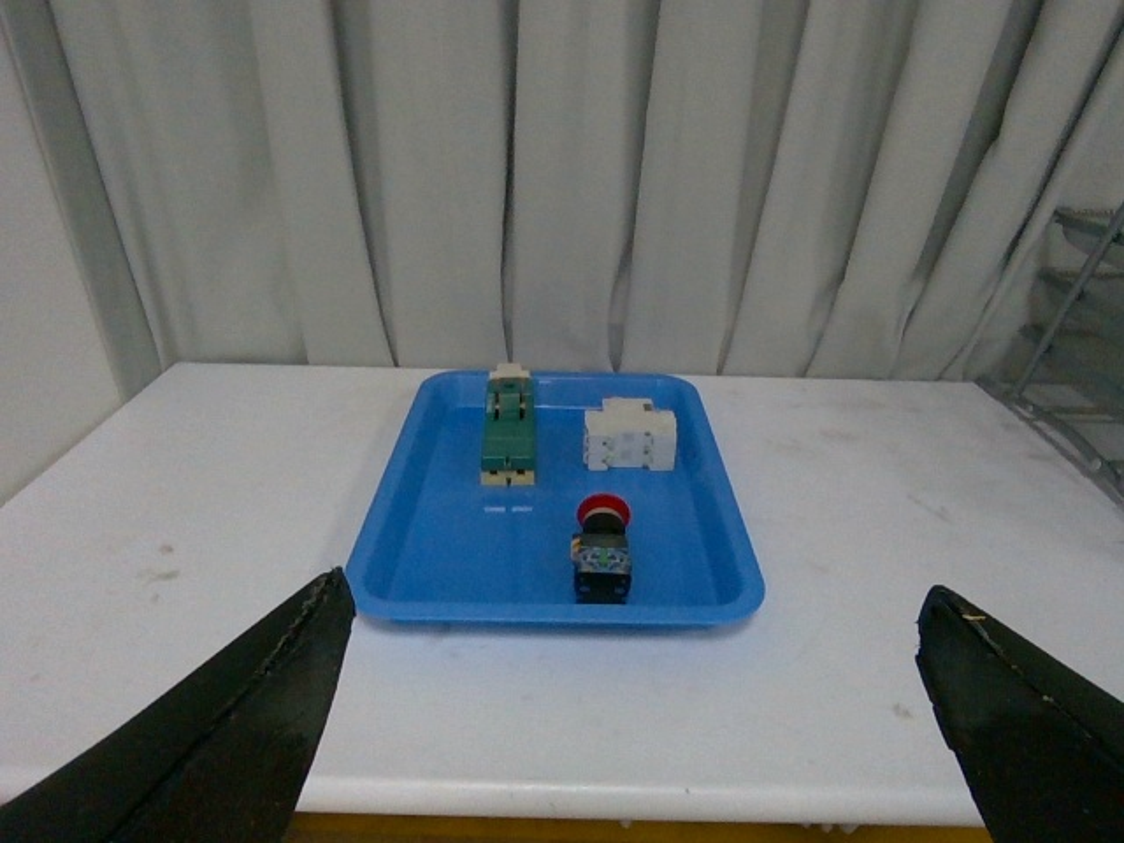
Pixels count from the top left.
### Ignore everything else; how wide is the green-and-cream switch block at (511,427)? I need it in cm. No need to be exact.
4 cm

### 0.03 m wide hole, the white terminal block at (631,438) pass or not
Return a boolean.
false

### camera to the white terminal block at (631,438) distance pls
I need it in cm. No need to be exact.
57 cm

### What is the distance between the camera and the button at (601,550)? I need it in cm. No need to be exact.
45 cm

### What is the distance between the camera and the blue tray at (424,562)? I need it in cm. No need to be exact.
48 cm

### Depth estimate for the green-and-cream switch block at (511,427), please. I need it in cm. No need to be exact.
58 cm

